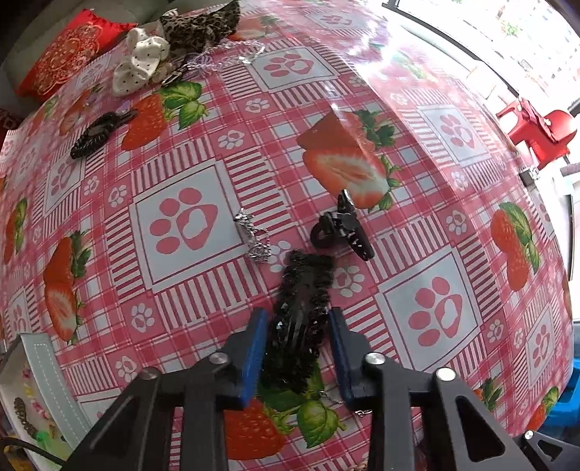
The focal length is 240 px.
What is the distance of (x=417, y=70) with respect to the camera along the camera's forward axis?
22.0 cm

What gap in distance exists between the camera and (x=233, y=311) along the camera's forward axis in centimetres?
13.5

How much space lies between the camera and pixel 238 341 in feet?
0.291

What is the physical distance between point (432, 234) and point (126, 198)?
0.237 metres

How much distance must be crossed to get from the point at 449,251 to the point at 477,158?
0.126 m

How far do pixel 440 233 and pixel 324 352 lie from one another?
4.74 inches

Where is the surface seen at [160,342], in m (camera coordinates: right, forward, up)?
(-0.086, 0.127, -0.068)

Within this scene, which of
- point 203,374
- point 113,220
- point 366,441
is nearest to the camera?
point 203,374

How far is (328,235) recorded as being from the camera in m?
0.137

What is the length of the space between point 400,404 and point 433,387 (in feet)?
0.062

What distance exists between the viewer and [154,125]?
177 millimetres

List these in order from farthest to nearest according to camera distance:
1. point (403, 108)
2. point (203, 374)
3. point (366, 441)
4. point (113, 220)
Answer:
1. point (403, 108)
2. point (113, 220)
3. point (366, 441)
4. point (203, 374)

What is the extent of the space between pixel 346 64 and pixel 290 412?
0.319 metres

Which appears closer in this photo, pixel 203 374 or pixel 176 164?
pixel 203 374

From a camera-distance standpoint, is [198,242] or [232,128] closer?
[198,242]

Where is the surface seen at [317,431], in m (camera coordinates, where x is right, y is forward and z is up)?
(0.016, 0.112, -0.124)

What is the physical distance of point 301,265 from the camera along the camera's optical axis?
5.31 inches

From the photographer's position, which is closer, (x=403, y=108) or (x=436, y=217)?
(x=436, y=217)

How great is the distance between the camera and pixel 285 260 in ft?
0.477

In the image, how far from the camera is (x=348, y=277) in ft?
0.470

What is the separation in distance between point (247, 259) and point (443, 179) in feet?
0.563

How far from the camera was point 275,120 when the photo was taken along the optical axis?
0.177 m

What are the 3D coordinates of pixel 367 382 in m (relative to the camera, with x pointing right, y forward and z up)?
(0.026, 0.066, -0.050)
